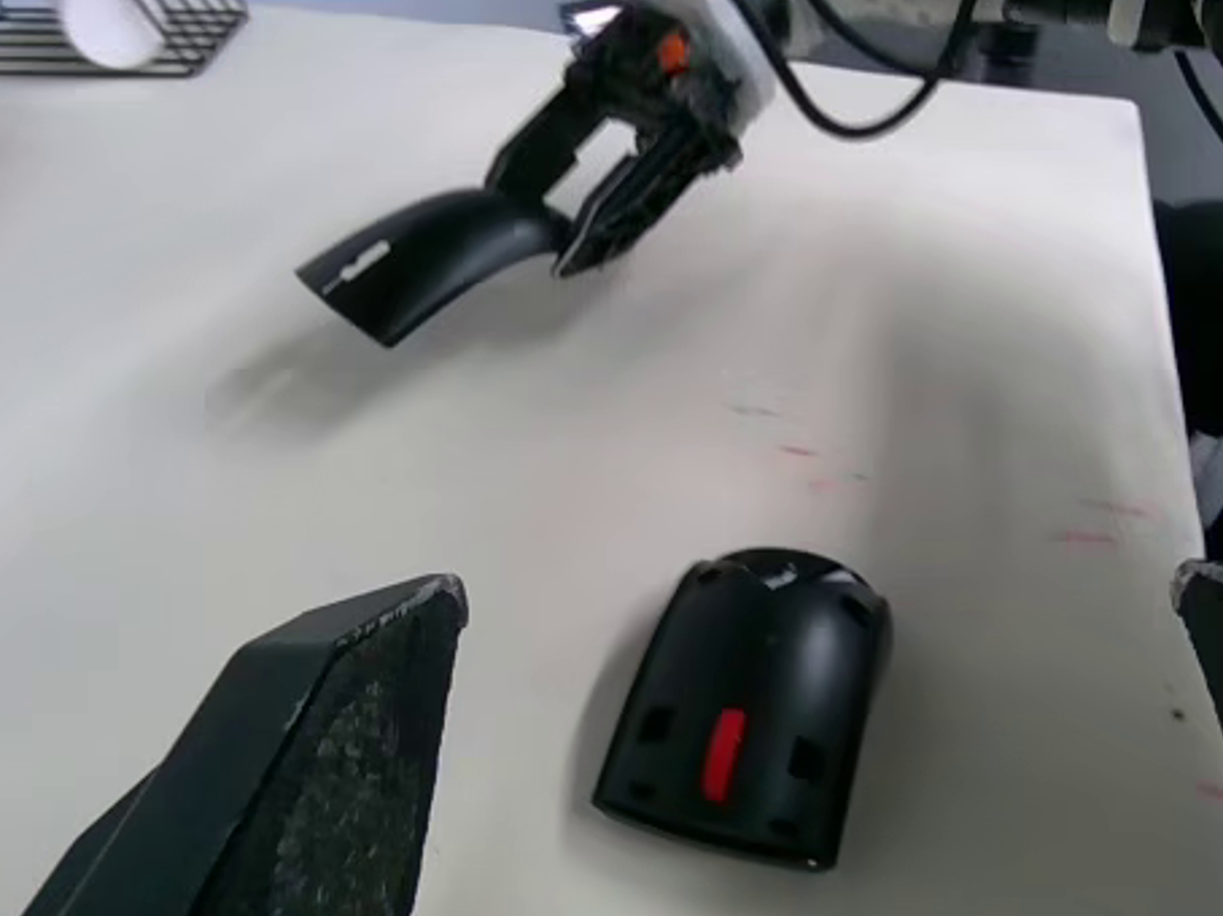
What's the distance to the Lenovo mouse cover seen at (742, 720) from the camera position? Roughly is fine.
24 centimeters
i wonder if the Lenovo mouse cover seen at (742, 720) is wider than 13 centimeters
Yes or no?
no
